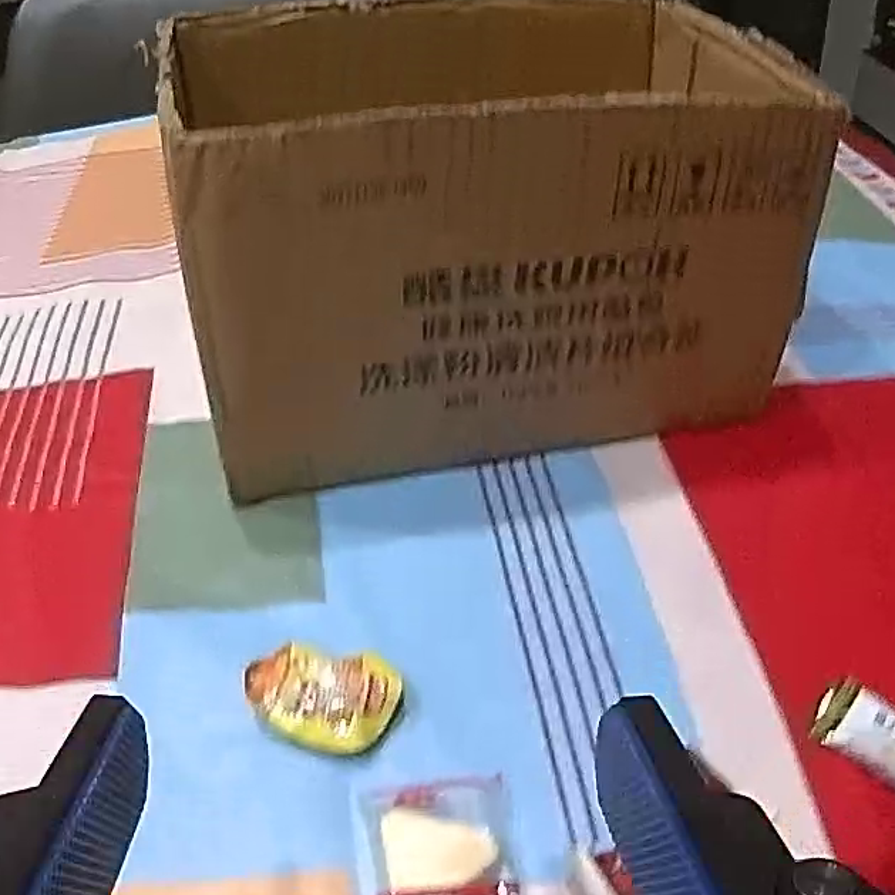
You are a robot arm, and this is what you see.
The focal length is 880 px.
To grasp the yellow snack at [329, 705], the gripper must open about 2.9 centimeters.
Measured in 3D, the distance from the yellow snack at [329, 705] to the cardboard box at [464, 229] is 15.1 centimeters.
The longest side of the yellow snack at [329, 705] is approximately 4.6 centimeters.
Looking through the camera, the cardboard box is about 26.3 centimeters away.
